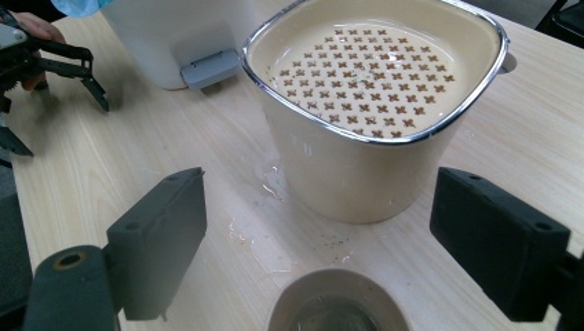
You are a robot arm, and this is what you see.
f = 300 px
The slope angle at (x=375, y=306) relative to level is 83 deg.
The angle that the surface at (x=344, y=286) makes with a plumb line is 8 deg.
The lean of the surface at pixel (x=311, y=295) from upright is 9 deg.
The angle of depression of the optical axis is 56 deg.
